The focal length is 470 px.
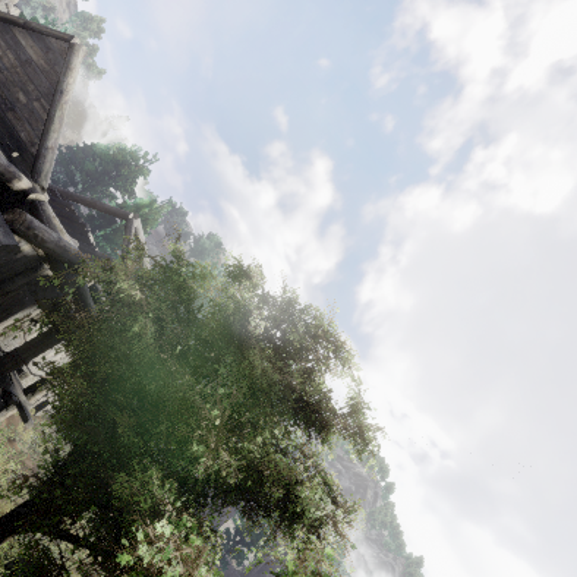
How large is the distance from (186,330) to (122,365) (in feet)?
8.14

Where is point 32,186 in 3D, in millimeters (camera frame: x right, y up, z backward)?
(-6164, 2508, -11742)

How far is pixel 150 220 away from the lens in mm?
32780

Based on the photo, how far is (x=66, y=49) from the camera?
13.9 meters

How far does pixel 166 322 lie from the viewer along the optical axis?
8.84 metres

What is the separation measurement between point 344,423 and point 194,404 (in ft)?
10.7

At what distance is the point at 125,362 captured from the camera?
26.5ft

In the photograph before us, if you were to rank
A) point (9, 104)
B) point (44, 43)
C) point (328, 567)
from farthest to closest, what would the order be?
point (44, 43), point (9, 104), point (328, 567)

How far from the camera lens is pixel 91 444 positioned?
26.0ft

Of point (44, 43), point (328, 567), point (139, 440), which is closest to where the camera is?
point (328, 567)

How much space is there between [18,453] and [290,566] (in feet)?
55.3

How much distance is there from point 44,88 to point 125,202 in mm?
21154

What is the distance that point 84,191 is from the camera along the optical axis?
39.0 metres

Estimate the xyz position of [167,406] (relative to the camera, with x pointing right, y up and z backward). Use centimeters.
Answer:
(-195, -187, -793)

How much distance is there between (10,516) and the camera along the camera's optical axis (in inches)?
395

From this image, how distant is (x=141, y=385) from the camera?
8.22 meters

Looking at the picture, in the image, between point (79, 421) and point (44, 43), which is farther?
point (44, 43)

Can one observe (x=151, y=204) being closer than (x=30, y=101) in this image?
No

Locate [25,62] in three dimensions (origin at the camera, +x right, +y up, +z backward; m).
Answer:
(-7.46, 6.47, -13.57)

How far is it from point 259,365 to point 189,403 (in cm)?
153

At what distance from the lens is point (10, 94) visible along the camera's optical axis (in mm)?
13025

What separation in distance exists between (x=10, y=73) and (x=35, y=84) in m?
0.78
